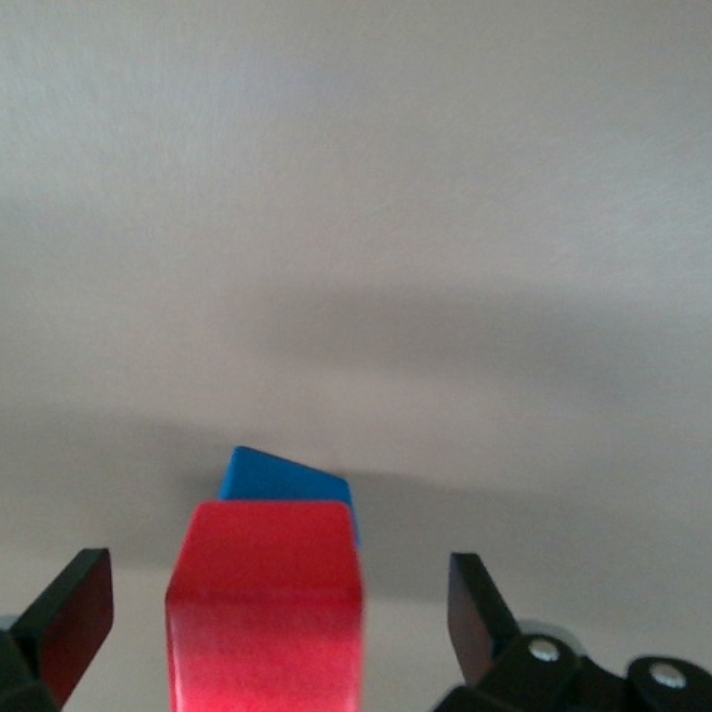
Compute the depth of the small red block at (x=269, y=623) in camera coordinates. (in centimetres) Just the number.
15.2

Distance between end-effector fingertips and the blue cube at (x=287, y=479) (centimetres)? Just the number.
6.5

Which horizontal and vertical shift centers the end effector on the small red block at (x=269, y=623) (centimetres)?
0.4 left; 1.0 down

